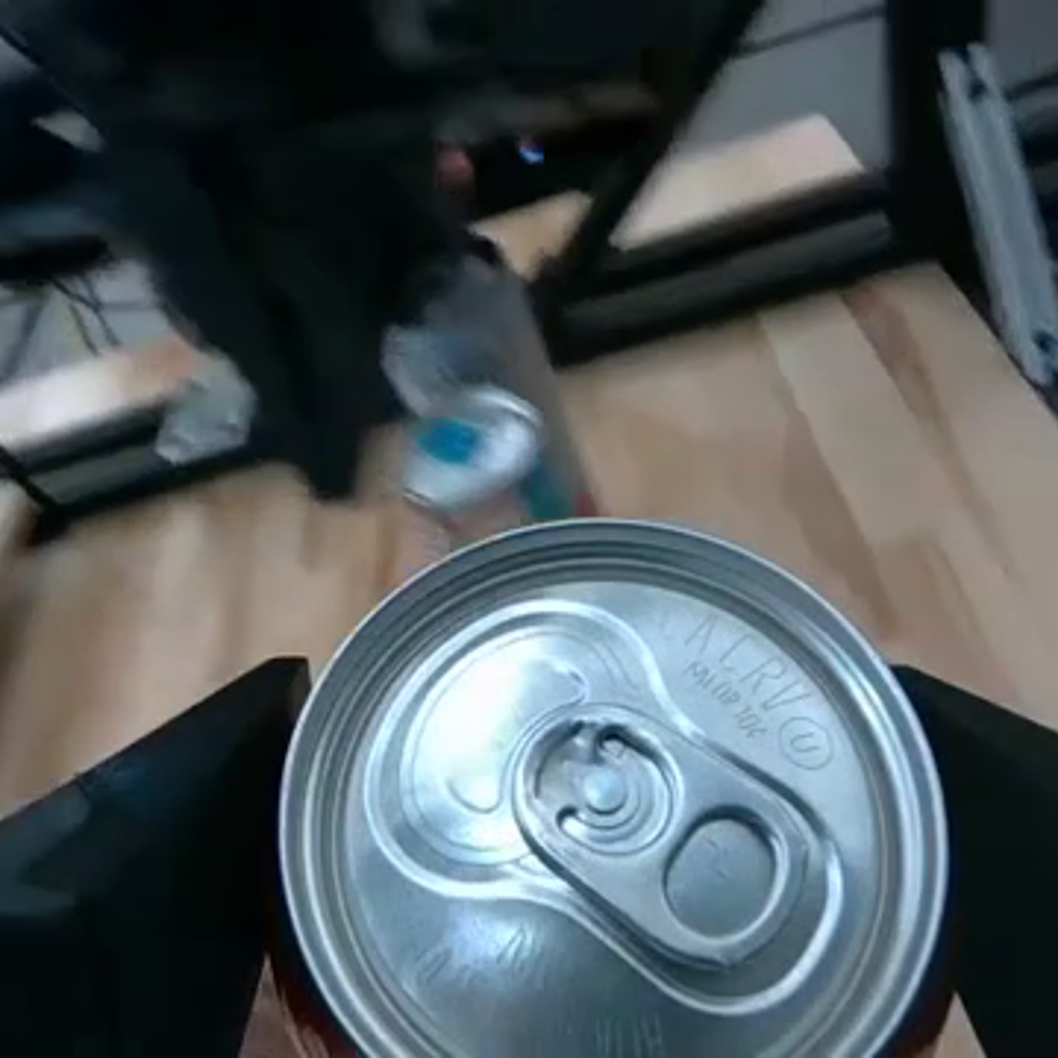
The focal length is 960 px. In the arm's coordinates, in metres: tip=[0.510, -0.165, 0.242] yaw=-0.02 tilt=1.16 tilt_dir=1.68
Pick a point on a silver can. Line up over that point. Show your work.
Silver can: at (618, 824)
Going straight down, the gripper lands at: (593, 703)
Error right in the picture ≈ 0.006 m
Error up in the picture ≈ -0.027 m
Picture right, in the arm's axes = (cos(yaw), sin(yaw)) = (cos(-0.02), sin(-0.02)) = (1.000, -0.020)
Picture up, in the arm's axes = (-sin(yaw), cos(yaw)) = (0.020, 1.000)
Move = error right × picture right + error up × picture up = 0.006 × (1.000, -0.020) + (-0.027) × (0.020, 1.000) = (0.005, -0.027) m
Goal = tip + move = (0.510, -0.165) + (0.005, -0.027) = (0.515, -0.192) m
Length of the move = √(0.005² + (-0.027)²) = 0.027 m
Lined up before the move (within 0.02 m)? 0.027 ≥ 0.02, so no
